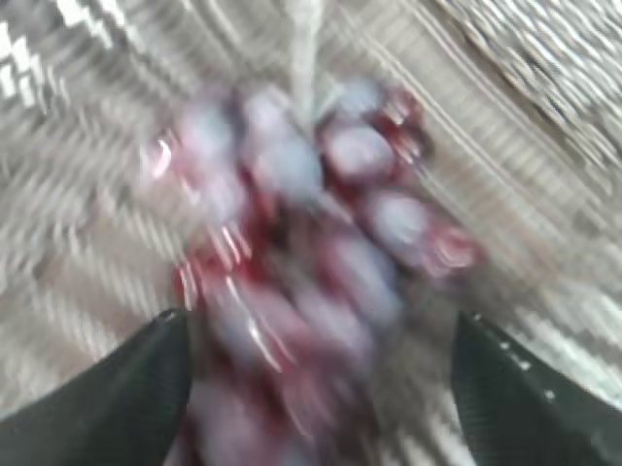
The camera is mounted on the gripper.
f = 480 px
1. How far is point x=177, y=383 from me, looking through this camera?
11.0 cm
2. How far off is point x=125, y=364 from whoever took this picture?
9.1 cm
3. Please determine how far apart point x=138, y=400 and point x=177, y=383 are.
2.0 cm
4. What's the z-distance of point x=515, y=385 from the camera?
8.7 cm
